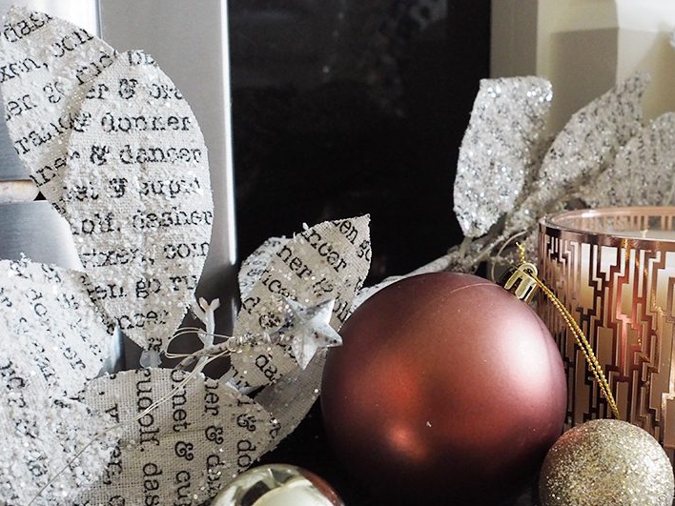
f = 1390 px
The estimated width of the silver glitter star ornament is 20 millimeters.
In reality, the maroon matte bauble at <444, 394> is 75 millimeters wide.
Lengthwise, the gold string hanger loop at <569, 319> comes in at around 68 millimeters.
The z-distance from the camera to the silver glitter star ornament is 429 millimeters.
